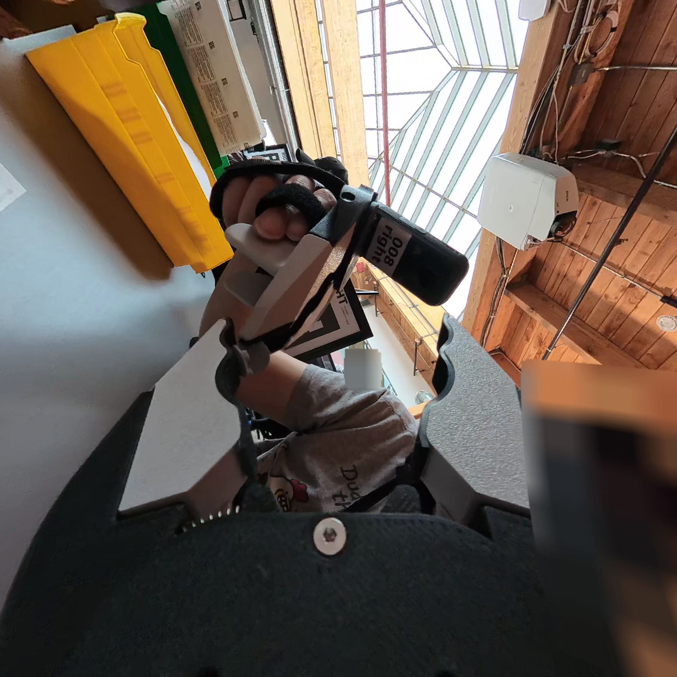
Question: The surface at [453, 341] is how far from the camera (m)?
Answer: About 0.11 m from the camera.

Question: Based on this photo, what's the distance between the surface at [120, 308] and the surface at [608, 114] (m)?
Answer: 3.27 m

Question: For this image, determine the depth of the surface at [615, 93]. Answer in m.
Answer: About 2.02 m.

Question: How far into the scene is the surface at [120, 308], counting from the camera (m)?
Answer: 0.30 m.

Question: How long would a straight line from the surface at [599, 33] to the surface at [53, 44] be (m)?
Answer: My estimate is 3.04 m.

Question: the depth at the surface at [608, 114] (m)?
Answer: The depth is 2.09 m.

